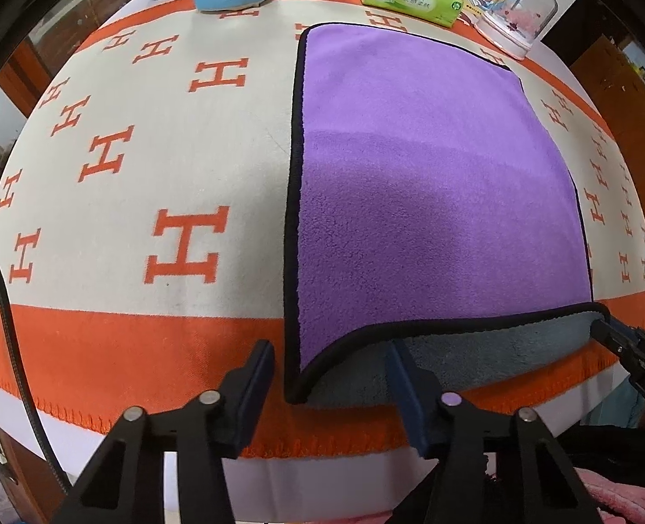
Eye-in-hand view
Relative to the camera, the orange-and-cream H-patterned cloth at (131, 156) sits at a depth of 14.8 cm.
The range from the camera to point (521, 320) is 14.1 cm.
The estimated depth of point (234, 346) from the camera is 13.0 cm.
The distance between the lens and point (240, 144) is 15.8 cm.
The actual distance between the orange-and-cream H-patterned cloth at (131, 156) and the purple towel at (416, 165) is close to 20.0 cm.
